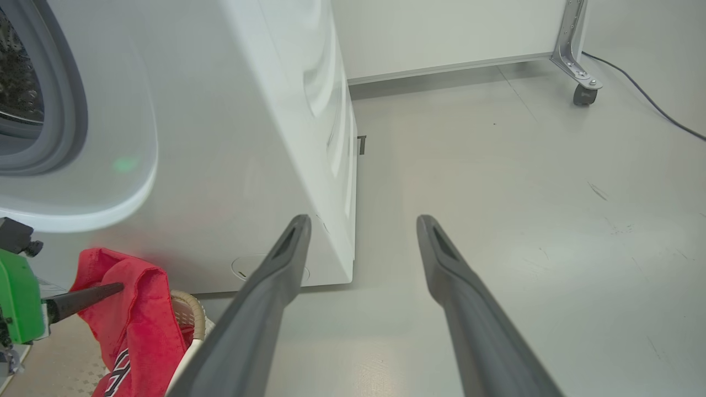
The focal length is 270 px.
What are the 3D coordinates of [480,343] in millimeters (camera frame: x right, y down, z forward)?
(30, 29, 62)

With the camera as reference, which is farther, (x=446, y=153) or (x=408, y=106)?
(x=408, y=106)

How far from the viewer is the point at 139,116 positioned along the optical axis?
0.235 meters

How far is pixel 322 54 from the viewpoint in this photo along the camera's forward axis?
1.368 feet

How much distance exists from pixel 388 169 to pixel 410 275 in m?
0.291

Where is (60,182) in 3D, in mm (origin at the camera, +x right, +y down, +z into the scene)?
(-330, -43, 297)

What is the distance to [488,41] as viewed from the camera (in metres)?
0.729

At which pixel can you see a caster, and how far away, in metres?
(586, 96), 0.654 metres

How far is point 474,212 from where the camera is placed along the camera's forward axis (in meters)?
0.522

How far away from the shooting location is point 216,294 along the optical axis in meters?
0.497

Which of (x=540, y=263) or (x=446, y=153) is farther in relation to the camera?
(x=446, y=153)

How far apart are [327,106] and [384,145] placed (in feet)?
1.116

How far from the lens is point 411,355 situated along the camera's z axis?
1.240 ft

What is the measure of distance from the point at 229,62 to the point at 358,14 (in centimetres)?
67.7

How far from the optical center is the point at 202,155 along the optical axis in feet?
0.798

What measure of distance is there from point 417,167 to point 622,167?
411 millimetres

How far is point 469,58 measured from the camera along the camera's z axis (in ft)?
2.508

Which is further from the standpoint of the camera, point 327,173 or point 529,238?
point 529,238

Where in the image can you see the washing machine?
[248, 138]

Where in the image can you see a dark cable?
(668, 118)
